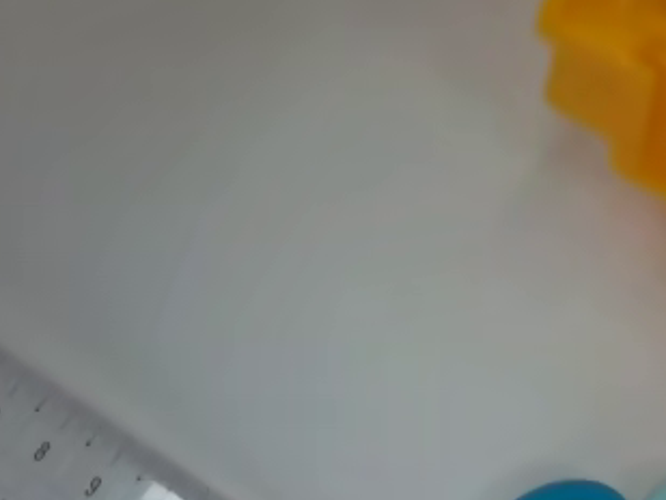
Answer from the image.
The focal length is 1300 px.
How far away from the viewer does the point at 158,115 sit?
232 mm
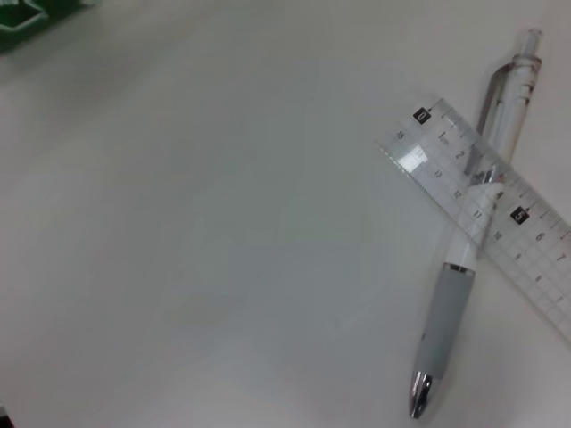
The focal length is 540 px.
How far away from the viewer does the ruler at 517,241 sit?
194 mm
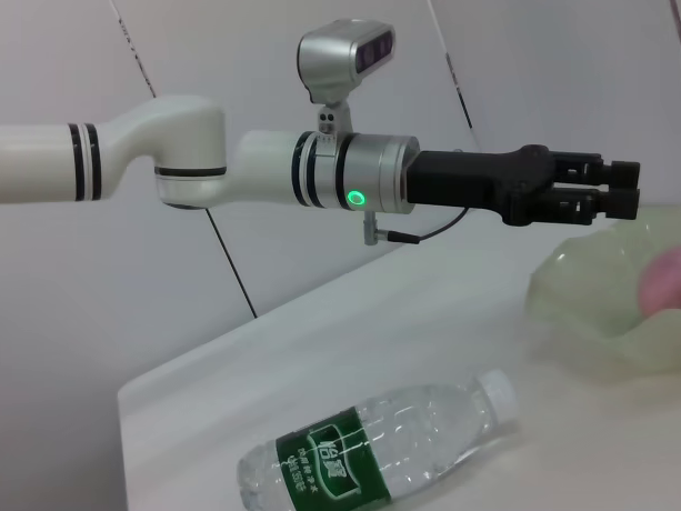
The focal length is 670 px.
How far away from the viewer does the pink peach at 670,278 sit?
467 mm
